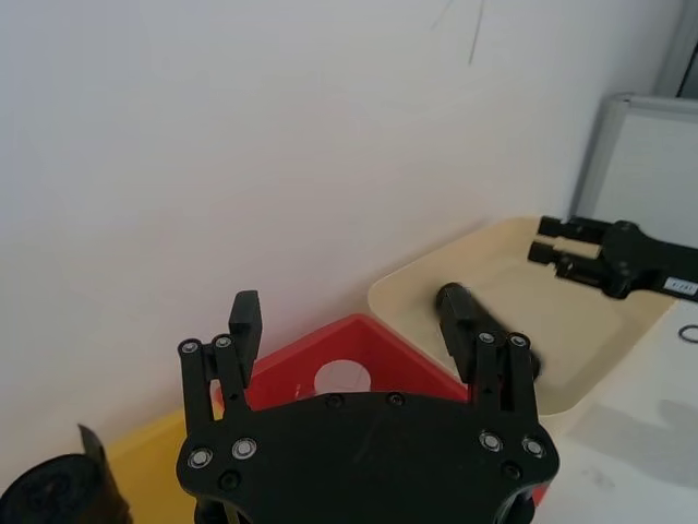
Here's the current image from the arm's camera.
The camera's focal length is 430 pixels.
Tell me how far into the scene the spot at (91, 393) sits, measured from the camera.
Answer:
35.5 cm
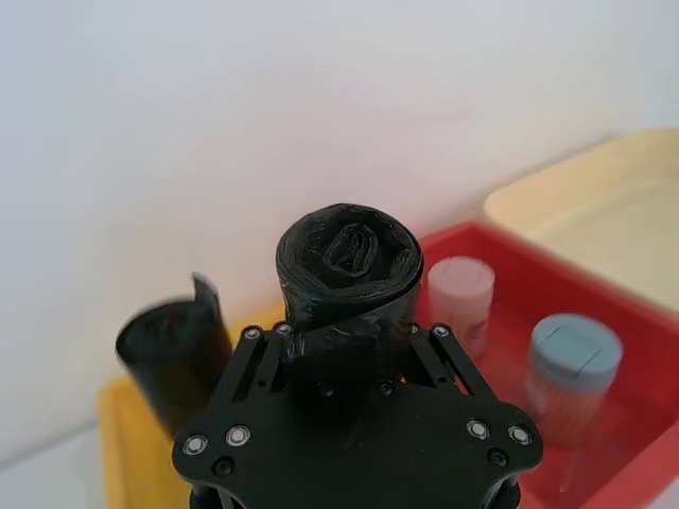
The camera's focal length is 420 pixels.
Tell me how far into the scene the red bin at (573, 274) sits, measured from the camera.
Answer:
35.5 cm
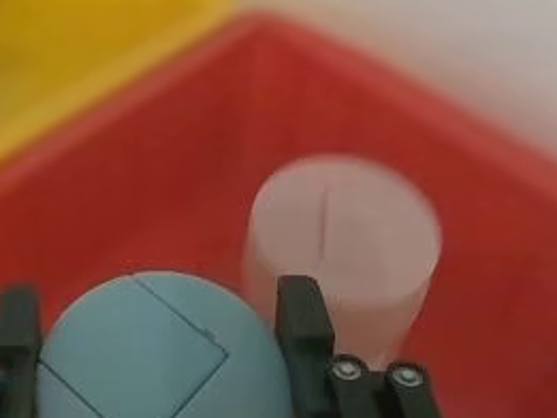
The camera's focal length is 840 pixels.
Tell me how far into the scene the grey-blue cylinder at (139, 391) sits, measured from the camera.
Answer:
15.1 cm
